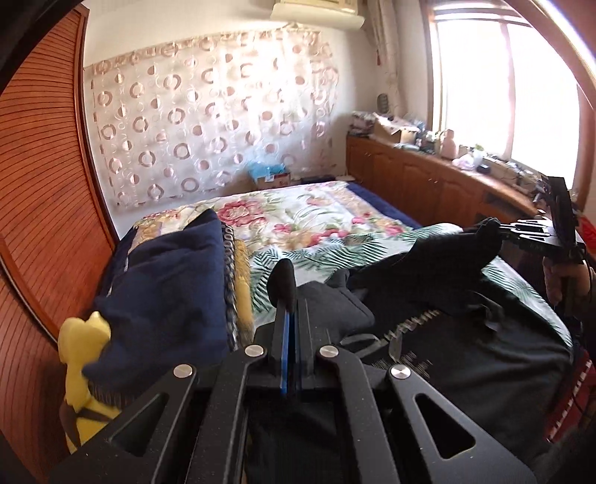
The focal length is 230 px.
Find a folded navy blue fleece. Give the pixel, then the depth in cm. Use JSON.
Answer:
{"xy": [168, 283], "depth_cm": 22.6}

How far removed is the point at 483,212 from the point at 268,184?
1.581 meters

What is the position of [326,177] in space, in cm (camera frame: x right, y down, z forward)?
(34.2, -70.7, 212.5)

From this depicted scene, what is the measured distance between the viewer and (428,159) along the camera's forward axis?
1266 mm

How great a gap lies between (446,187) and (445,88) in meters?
0.979

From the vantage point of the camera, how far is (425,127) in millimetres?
1517

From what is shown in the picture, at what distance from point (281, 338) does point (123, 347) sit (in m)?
0.186

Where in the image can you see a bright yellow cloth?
[80,357]

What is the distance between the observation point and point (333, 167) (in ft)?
7.070

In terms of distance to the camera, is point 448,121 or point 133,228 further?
point 448,121

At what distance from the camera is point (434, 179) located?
1.270 metres

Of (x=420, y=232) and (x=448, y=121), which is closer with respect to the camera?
(x=420, y=232)

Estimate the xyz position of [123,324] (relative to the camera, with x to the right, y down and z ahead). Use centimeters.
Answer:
(-17.4, 7.7, 18.2)

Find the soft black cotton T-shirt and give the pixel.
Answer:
[466, 335]

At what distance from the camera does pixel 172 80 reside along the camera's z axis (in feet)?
4.091

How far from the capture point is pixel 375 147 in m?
1.731

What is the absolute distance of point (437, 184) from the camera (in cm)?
125.8

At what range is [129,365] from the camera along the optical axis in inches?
5.88

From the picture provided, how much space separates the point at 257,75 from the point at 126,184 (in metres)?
1.460

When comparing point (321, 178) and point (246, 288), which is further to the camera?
point (321, 178)
